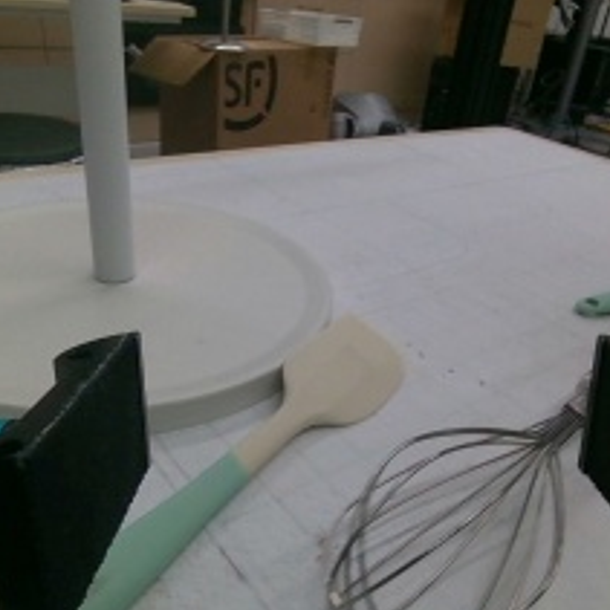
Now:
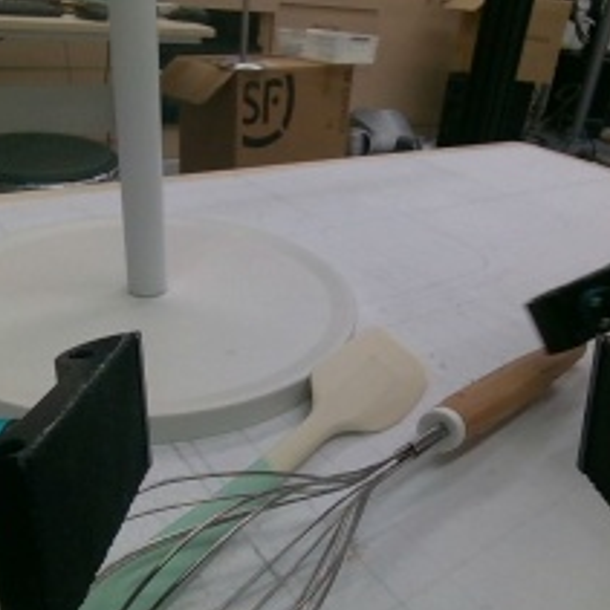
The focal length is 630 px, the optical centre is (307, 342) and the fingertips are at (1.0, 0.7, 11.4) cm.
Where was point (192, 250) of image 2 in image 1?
[163, 234]
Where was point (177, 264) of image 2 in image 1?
[147, 249]
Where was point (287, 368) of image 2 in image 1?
[259, 358]
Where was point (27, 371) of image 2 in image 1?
out of view
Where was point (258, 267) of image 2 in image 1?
[232, 252]
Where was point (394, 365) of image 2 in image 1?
[370, 355]
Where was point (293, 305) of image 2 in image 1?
[267, 291]
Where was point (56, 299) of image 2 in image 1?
[18, 285]
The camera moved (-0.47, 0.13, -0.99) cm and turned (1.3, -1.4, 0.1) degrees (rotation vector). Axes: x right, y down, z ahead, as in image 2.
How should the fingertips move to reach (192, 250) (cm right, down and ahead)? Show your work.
In image 1: (163, 234)
Lens distortion: small, but there's too little parallax to triangulate reliably
Depth by eye ≈ 35.9 cm
Right of the camera = (x − centre x) × depth / focal length = (192 − 307) × 35.9 / 630 = -6.6 cm
Down from the camera = (y − centre y) × depth / focal length = (250 − 342) × 35.9 / 630 = -5.2 cm
Offset = (right, down, depth) − fingertips = (-6.6, -5.2, 35.9) − (1.0, 0.7, 11.4) = (-7.6, -5.9, 24.5) cm
Between the fingers? no
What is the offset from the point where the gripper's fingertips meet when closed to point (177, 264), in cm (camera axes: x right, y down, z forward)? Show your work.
In image 1: (147, 249)
Lens distortion: small
Corrected for the turn = (147, 249) rotated by (-1.3, 1.4, -0.1) degrees = (164, 264)
Parallax in x = 164 − 177 = -13 px
Pixels from centre = 164 − 307 = -143 px
Depth = (focal length × move right − pixels from centre × move ahead) / parallax = (630 × (-0.47) − (-143) × (-0.99)) / (-13) = (-296.1 − 141.57) / (-13) = -437.67 / (-13) = 33.7 cm
Right of the camera = (x − centre x) × depth / focal length = (177 − 307) × 33.7 / 630 = -7.0 cm
Down from the camera = (y − centre y) × depth / focal length = (264 − 342) × 33.7 / 630 = -4.2 cm
Offset = (right, down, depth) − fingertips = (-7.0, -4.2, 33.7) − (1.0, 0.7, 11.4) = (-8.0, -4.9, 22.3) cm
Between the fingers? no
